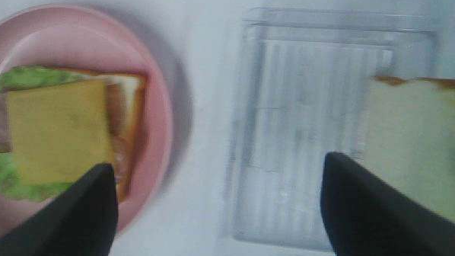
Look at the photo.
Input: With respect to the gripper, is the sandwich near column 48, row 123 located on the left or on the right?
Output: left
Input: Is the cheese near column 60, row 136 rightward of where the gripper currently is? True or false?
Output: false
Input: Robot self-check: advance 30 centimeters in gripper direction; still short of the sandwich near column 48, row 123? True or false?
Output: false
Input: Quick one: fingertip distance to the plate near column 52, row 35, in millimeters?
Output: 273 millimeters
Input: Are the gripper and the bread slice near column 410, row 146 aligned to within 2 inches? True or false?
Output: false
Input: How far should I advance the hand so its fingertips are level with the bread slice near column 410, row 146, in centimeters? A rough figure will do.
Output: 10 centimeters
